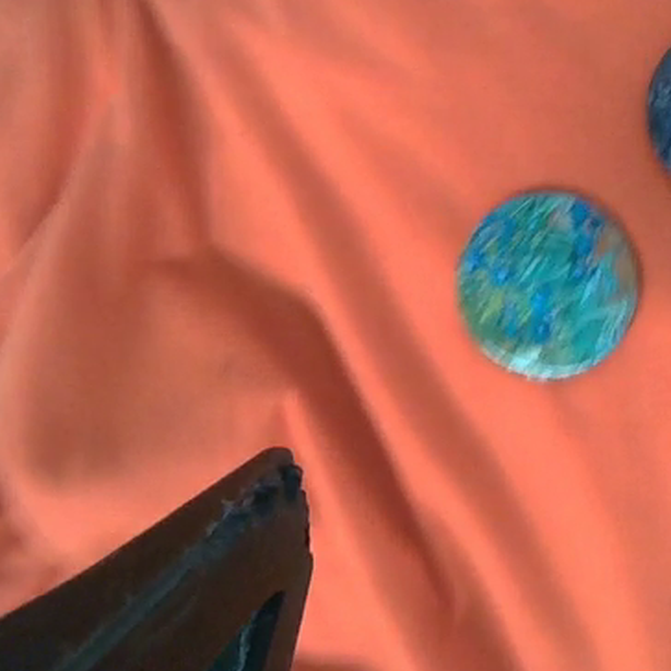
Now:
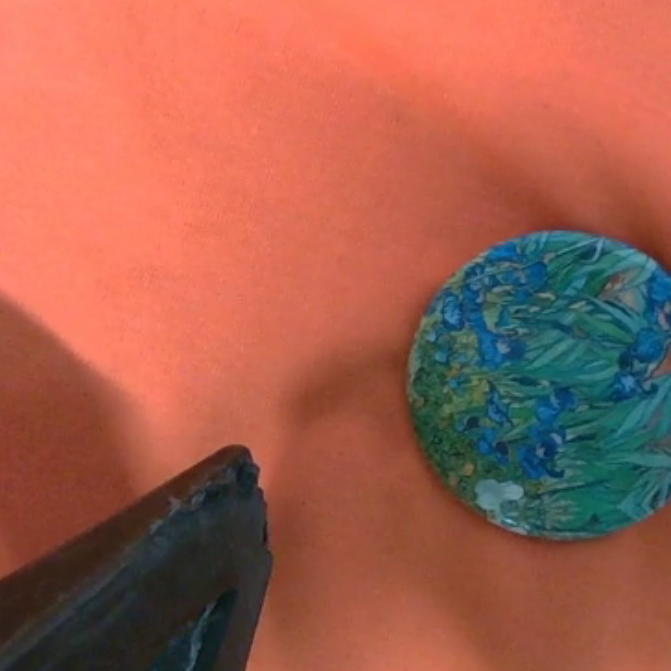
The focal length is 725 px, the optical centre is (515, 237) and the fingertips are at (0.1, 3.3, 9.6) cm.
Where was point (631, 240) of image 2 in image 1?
[559, 185]
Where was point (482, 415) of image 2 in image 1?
[502, 316]
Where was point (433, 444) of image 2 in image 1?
[481, 340]
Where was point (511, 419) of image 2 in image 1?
[519, 313]
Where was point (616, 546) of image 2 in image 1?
[600, 372]
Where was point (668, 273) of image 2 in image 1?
[583, 198]
